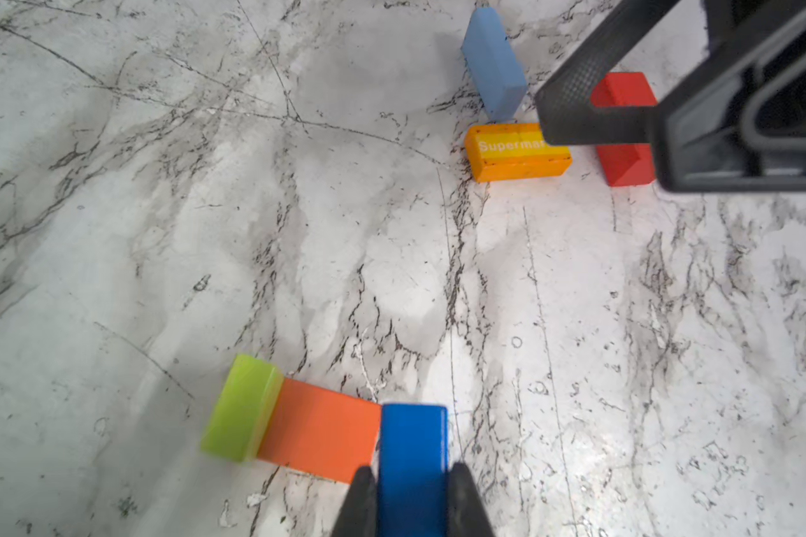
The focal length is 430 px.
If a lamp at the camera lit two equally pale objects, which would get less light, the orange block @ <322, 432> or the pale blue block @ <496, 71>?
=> the pale blue block
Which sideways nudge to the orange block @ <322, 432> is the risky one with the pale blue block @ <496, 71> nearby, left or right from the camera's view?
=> right
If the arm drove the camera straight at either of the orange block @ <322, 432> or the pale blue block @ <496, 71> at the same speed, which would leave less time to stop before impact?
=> the orange block
